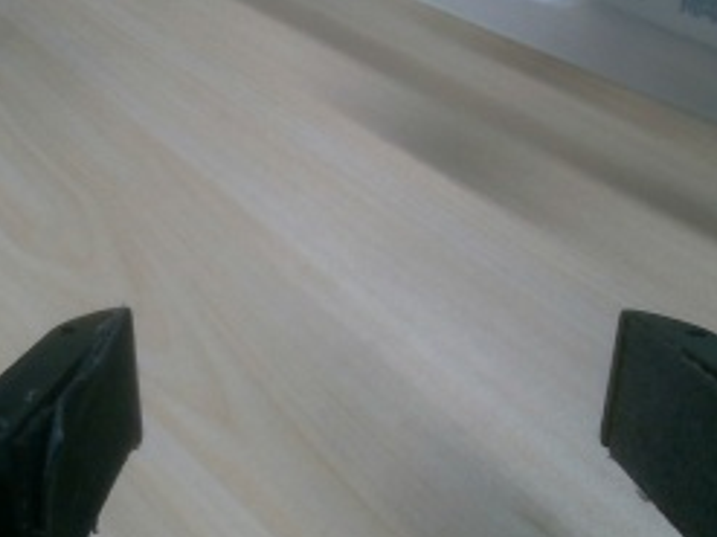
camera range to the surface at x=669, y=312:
0.160 metres.
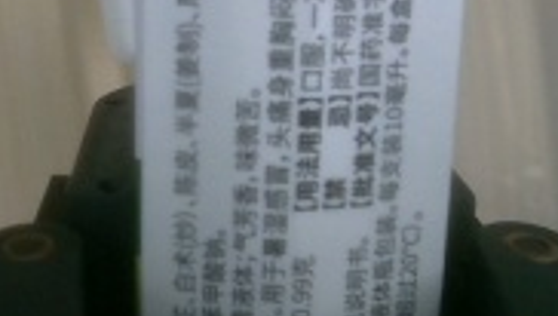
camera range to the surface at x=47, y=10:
0.267 metres.
